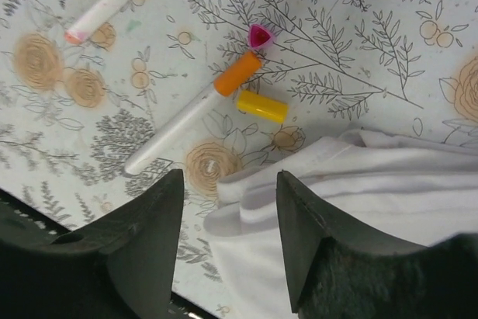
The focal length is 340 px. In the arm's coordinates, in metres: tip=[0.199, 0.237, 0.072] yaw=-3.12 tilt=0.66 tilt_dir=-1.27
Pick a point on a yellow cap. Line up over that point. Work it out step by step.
Yellow cap: pixel (256, 105)
Where the gripper would land: (253, 136)
Offset right in the image ~ 0.002 m
Offset up in the image ~ 0.022 m
Image right, in the arm's axes = (cos(yaw), sin(yaw)) = (cos(-3.12), sin(-3.12)) = (-1.000, -0.022)
Image up, in the arm's axes = (-sin(yaw), cos(yaw)) = (0.022, -1.000)
Move = offset right * image right + offset up * image up = 0.002 * (-1.000, -0.022) + 0.022 * (0.022, -1.000) = (-0.002, -0.022) m
Target = tip + move = (0.199, 0.237) + (-0.002, -0.022) = (0.197, 0.215) m
Distance to move = sqrt((-0.002)**2 + (-0.022)**2) = 0.022 m
Lined up before the move (within 0.02 m)? 0.022 >= 0.02, so no
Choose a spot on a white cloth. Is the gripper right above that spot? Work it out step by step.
White cloth: pixel (427, 190)
Where the gripper would land: (253, 136)
Offset right in the image ~ 0.099 m
Offset up in the image ~ -0.018 m
Image right, in the arm's axes = (cos(yaw), sin(yaw)) = (cos(-3.12), sin(-3.12)) = (-1.000, -0.022)
Image up, in the arm's axes = (-sin(yaw), cos(yaw)) = (0.022, -1.000)
Move = offset right * image right + offset up * image up = 0.099 * (-1.000, -0.022) + (-0.018) * (0.022, -1.000) = (-0.099, 0.016) m
Target = tip + move = (0.199, 0.237) + (-0.099, 0.016) = (0.100, 0.253) m
Distance to move = sqrt((-0.099)**2 + 0.016**2) = 0.100 m
Lined up (within 0.02 m)? 0.100 >= 0.02, so no
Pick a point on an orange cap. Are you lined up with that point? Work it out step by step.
Orange cap: pixel (240, 71)
Where the gripper would land: (253, 136)
Offset right in the image ~ -0.007 m
Offset up in the image ~ 0.042 m
Image right, in the arm's axes = (cos(yaw), sin(yaw)) = (cos(-3.12), sin(-3.12)) = (-1.000, -0.022)
Image up, in the arm's axes = (-sin(yaw), cos(yaw)) = (0.022, -1.000)
Move = offset right * image right + offset up * image up = -0.007 * (-1.000, -0.022) + 0.042 * (0.022, -1.000) = (0.008, -0.042) m
Target = tip + move = (0.199, 0.237) + (0.008, -0.042) = (0.207, 0.195) m
Distance to move = sqrt(0.008**2 + (-0.042)**2) = 0.043 m
Lined up (within 0.02 m)? 0.043 >= 0.02, so no
